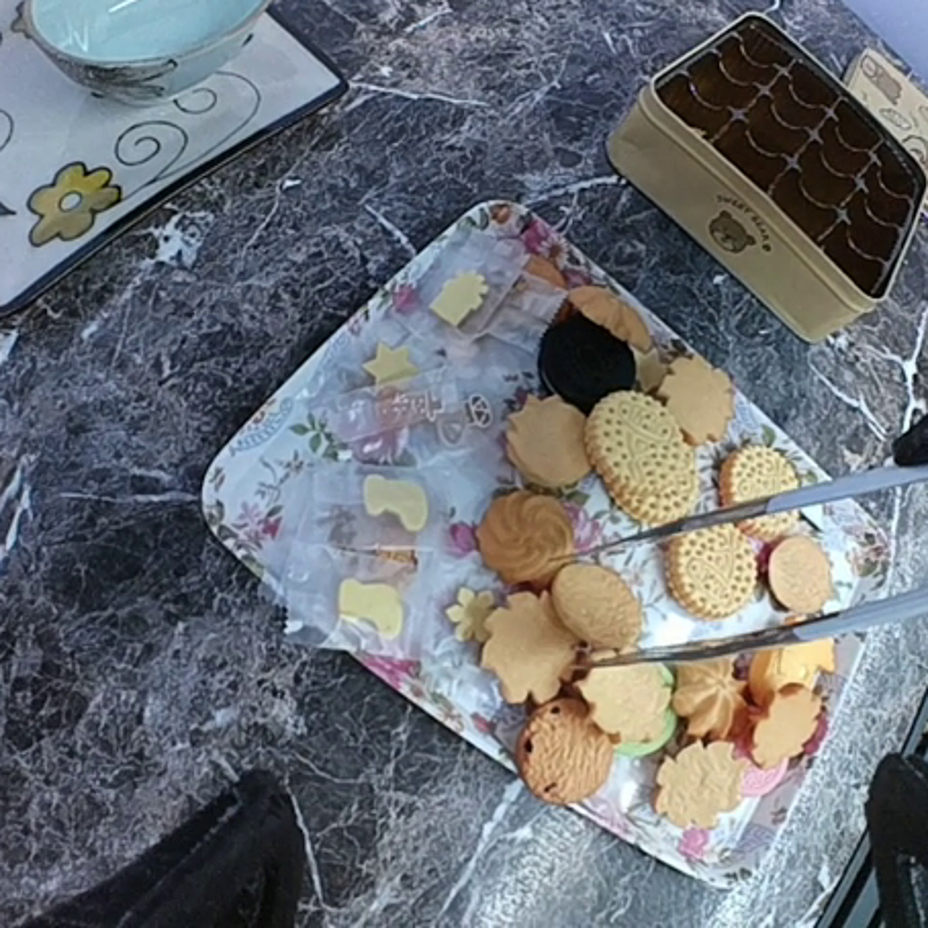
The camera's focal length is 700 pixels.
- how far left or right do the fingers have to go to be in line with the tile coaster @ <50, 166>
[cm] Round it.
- Left by 25 cm
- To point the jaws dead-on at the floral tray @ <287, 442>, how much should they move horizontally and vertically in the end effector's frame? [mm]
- Left by 118 mm; down by 22 mm
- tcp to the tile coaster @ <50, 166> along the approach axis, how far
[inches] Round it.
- 8 in
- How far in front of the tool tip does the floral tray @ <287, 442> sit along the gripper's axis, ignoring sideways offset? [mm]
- 180 mm
